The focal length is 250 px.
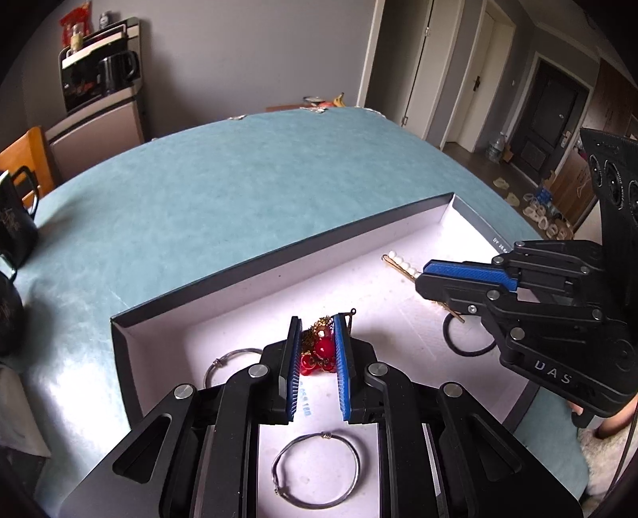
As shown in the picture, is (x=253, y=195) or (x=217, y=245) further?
(x=253, y=195)

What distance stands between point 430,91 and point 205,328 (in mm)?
2440

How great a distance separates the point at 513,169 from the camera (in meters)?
2.662

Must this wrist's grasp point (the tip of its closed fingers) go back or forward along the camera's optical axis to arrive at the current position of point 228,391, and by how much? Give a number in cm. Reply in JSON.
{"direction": "back", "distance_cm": 6.4}

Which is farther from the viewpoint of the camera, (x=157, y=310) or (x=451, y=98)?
(x=451, y=98)

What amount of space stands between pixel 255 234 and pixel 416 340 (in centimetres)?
15.3

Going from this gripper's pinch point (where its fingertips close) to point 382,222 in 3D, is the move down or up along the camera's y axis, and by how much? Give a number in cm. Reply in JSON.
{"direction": "up", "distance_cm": 6.6}

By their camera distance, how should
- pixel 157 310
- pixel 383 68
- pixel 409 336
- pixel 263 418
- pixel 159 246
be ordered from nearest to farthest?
pixel 263 418 < pixel 157 310 < pixel 409 336 < pixel 159 246 < pixel 383 68

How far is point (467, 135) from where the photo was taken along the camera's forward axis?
250.8 cm

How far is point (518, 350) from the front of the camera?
0.071 meters

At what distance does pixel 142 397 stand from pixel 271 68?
141.7 centimetres

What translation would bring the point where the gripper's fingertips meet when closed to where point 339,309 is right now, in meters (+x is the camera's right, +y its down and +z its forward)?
(0.014, -0.004, 0.034)

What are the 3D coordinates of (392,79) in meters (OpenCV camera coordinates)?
(0.680, -1.721, 1.738)

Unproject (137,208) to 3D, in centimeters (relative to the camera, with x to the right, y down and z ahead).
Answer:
(-19.8, -6.0, 21.1)

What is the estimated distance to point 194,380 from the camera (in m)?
0.122

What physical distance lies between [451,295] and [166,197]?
0.275 meters

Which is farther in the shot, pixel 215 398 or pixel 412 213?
pixel 412 213

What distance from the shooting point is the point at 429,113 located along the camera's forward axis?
1791mm

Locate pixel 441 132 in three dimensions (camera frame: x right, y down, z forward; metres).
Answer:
(1.266, -1.357, 2.058)

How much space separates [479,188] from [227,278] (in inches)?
15.07

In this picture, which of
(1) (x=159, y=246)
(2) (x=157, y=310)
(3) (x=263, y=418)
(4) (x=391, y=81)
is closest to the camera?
(3) (x=263, y=418)

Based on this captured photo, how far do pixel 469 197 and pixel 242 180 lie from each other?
0.300 m

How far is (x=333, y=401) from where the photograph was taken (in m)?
0.126

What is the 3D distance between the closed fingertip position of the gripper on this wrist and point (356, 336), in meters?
0.036

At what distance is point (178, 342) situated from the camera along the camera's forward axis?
13.5 cm

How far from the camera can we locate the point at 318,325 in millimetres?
136

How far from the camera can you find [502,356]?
81 mm
